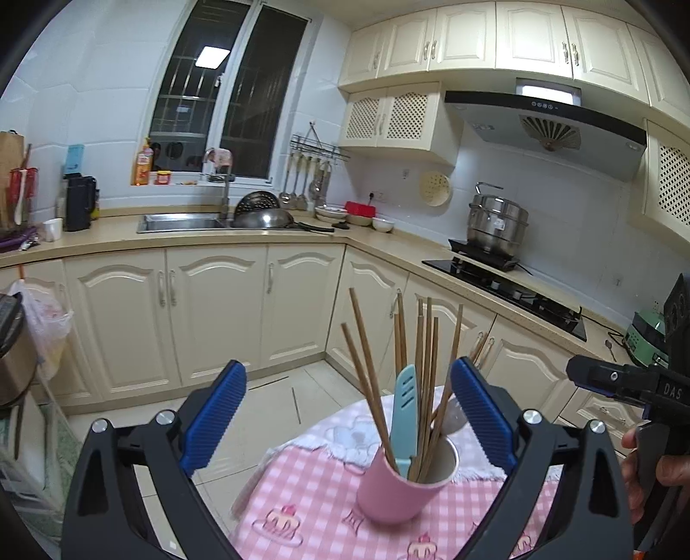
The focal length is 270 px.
closest between the sink at (181, 222) and the stove at (509, 289) = the stove
depth to the pink cup at (399, 491) = 0.184 metres
farther of the pink checked tablecloth at (302, 508) and the steel pot at (496, 224) = the steel pot
depth reading for the point at (192, 105) = 1.040 metres
nearer of the point at (352, 451) and the light blue knife at (403, 414) = the light blue knife at (403, 414)
measured depth of the point at (456, 429) = 0.229 metres
